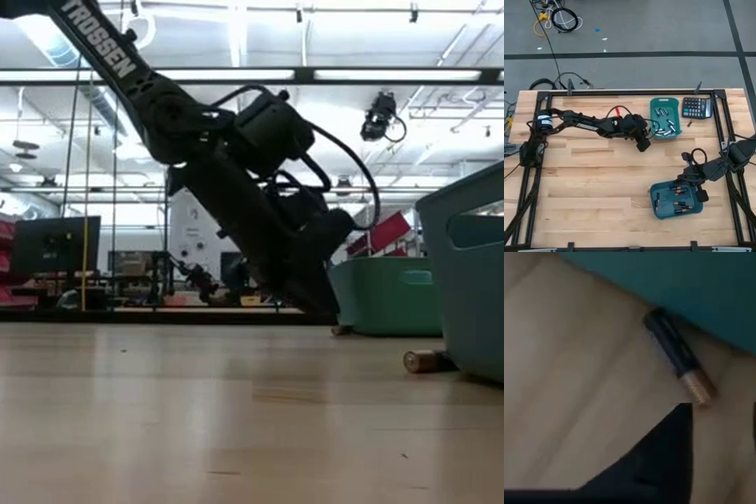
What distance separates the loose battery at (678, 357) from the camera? 0.127 m from the camera.
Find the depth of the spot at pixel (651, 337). About 0.137 m.
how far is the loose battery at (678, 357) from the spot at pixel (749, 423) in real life Best guess: 0.037 m.
